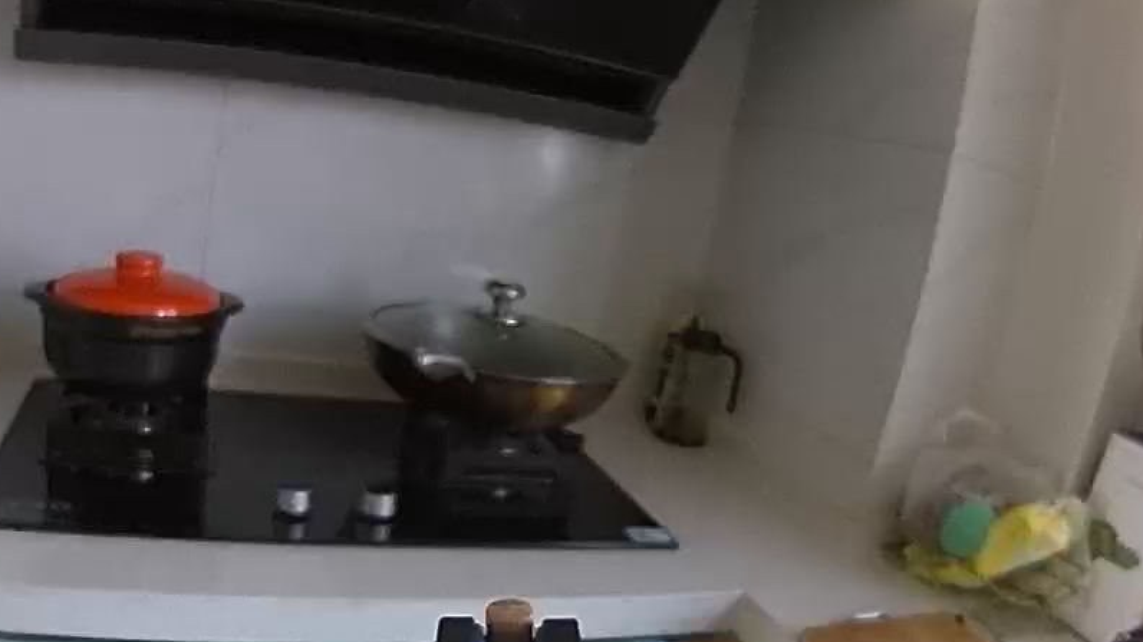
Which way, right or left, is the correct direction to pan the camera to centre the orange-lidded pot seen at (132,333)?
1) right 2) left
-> 2)
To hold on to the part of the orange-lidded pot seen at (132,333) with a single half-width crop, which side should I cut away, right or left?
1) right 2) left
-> 1)
